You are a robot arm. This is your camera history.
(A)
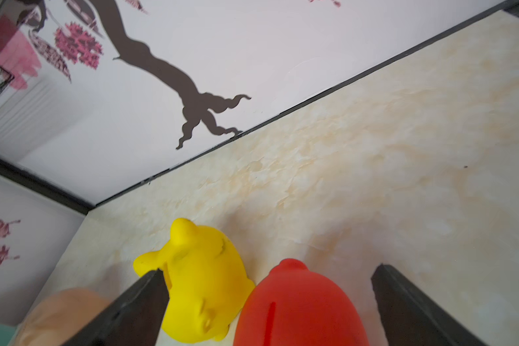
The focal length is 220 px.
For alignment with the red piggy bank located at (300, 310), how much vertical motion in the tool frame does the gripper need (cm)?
You need 6.5 cm down.
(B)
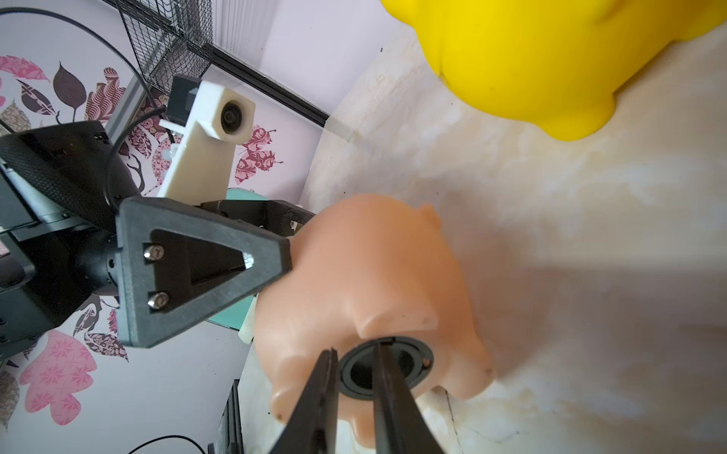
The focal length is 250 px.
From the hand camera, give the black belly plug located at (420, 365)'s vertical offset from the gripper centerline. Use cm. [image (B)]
It's 0.7 cm down.
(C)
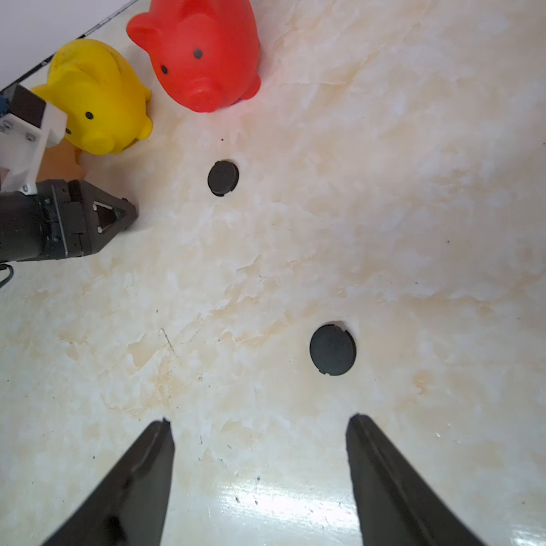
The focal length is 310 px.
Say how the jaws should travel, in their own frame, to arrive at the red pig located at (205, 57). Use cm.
Roughly 4.9 cm to the left, 11.8 cm up and 24.7 cm forward.
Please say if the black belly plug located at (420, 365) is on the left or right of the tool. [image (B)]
The answer is right.
